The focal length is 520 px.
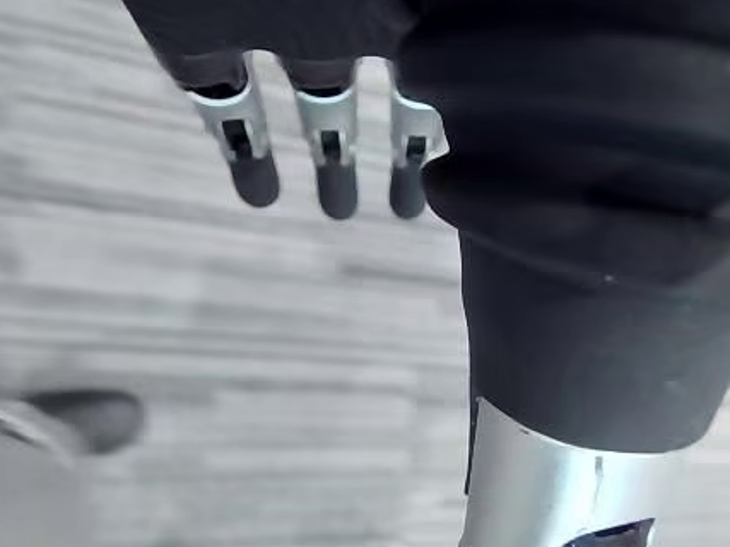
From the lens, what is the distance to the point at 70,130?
1.612 feet

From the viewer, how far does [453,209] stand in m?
0.074

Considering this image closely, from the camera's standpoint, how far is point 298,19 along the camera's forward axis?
87 millimetres

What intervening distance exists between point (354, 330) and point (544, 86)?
0.510 meters

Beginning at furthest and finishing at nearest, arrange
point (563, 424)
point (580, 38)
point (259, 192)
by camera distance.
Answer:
point (259, 192), point (563, 424), point (580, 38)

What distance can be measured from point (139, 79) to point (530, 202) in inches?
21.38

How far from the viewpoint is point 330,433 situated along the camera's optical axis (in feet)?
1.755

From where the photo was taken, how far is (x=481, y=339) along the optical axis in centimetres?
8.9

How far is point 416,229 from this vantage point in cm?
59.8

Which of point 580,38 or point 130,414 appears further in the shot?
point 130,414

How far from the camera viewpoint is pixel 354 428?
0.544 m

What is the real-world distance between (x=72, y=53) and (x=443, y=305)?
44.7cm

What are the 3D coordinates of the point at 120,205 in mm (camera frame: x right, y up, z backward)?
(-232, 63, -497)

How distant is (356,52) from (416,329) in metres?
0.506

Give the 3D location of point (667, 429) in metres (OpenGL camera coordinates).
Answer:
(0.046, -0.024, -0.075)

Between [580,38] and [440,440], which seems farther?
[440,440]

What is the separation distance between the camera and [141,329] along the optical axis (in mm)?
489

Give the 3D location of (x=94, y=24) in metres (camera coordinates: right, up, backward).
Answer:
(-0.255, 0.234, -0.510)

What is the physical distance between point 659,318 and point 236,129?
13.7 centimetres

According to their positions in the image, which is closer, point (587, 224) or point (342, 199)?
point (587, 224)

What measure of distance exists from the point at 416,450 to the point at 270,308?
22.8 centimetres

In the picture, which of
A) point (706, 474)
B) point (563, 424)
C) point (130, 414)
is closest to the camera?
point (563, 424)

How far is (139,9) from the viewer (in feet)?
0.325
